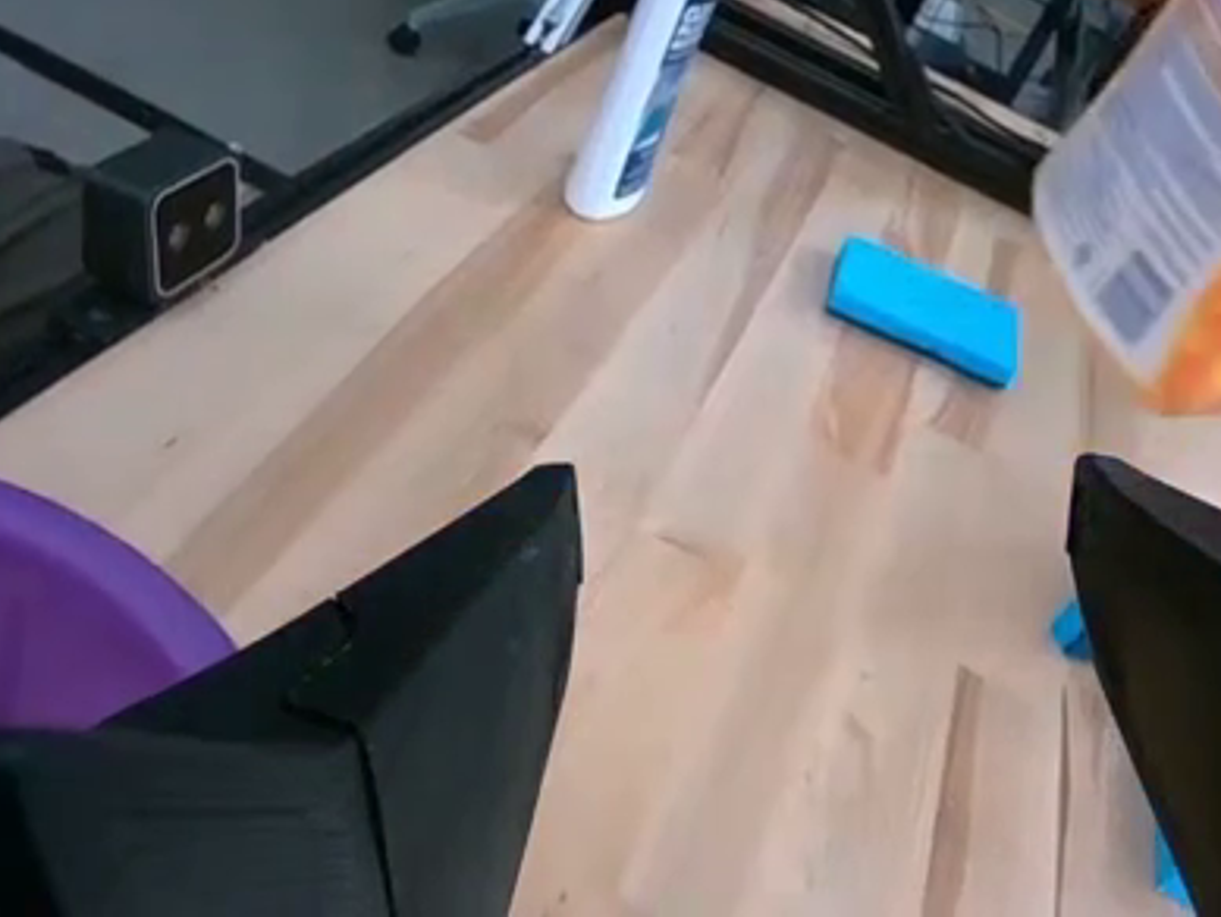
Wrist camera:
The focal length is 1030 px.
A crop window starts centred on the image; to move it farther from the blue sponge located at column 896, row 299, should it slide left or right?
left
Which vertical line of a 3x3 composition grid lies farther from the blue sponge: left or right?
left
